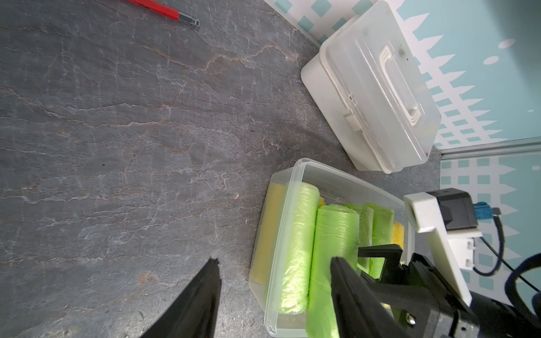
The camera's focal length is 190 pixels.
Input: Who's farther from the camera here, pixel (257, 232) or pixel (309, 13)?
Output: Pixel (309, 13).
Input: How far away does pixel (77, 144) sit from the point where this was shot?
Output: 20.4 centimetres.
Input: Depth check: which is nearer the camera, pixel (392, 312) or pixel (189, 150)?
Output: Pixel (392, 312).
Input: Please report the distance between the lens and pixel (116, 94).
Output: 22.4 centimetres.
